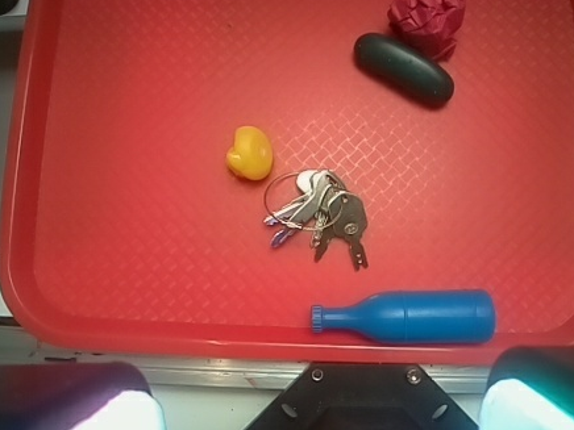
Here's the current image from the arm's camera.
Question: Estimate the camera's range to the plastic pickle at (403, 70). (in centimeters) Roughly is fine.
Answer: 28 cm.

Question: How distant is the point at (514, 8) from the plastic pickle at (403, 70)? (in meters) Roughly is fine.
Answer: 0.10 m.

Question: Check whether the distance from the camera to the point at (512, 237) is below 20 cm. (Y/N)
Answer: N.

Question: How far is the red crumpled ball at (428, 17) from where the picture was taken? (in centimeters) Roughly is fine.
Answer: 28 cm.

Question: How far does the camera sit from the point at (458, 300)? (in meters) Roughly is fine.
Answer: 0.25 m.

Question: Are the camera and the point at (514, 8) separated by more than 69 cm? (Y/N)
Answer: N.

